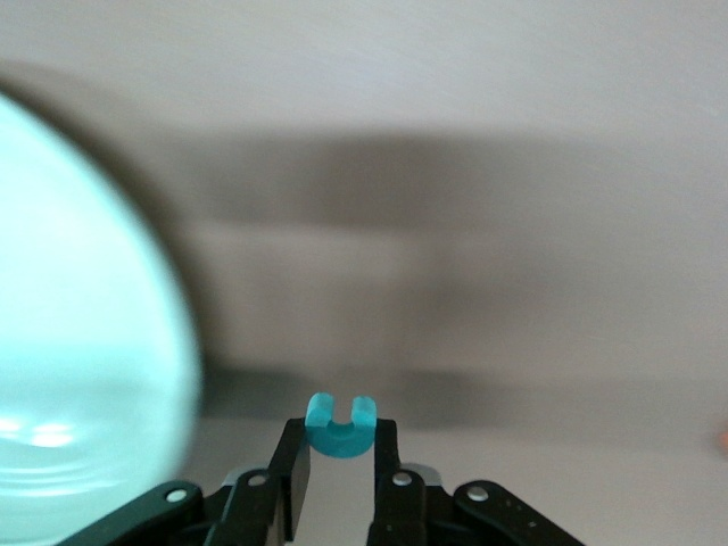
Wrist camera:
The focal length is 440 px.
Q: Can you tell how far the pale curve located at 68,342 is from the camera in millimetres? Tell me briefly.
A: Somewhere near 173 millimetres.
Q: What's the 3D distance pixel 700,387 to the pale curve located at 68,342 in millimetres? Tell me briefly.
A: Estimated: 251 millimetres.
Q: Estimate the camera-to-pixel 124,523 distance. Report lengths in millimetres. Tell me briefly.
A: About 98 millimetres from the camera.
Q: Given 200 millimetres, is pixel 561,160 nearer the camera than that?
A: Yes
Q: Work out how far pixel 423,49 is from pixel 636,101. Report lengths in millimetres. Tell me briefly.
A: My estimate is 69 millimetres.
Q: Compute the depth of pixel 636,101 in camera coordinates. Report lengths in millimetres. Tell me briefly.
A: Looks like 138 millimetres.
